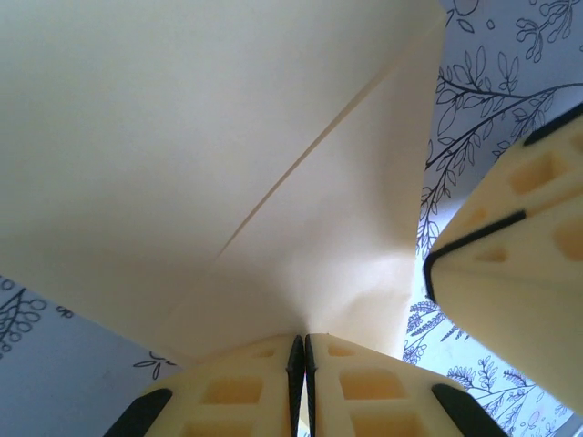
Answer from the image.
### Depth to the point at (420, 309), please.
11.2 centimeters

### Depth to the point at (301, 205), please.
8.1 centimeters

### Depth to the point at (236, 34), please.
6.5 centimeters

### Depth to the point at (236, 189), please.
7.3 centimeters

